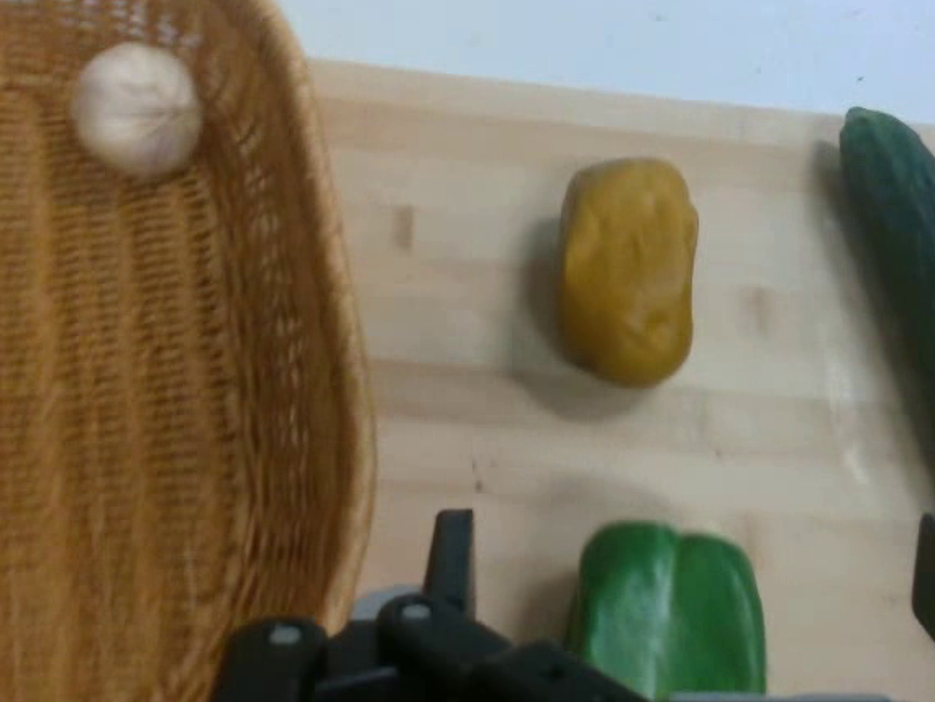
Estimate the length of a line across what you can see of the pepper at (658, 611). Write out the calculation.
Physical size: about 6.5 cm
Endpoints: (573, 611), (761, 611)
Size in the image = 761 - 573 = 188 px
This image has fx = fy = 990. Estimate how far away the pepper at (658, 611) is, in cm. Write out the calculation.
Depth = focal length * physical size / size in the image = 990 * 6.5 / 188 = 34.2 cm
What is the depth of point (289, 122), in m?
0.34
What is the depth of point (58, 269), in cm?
39.4
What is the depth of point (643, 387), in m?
0.41
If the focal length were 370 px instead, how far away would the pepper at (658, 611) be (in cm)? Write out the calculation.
Depth = focal length * physical size / size in the image = 370 * 6.5 / 188 = 12.8 cm
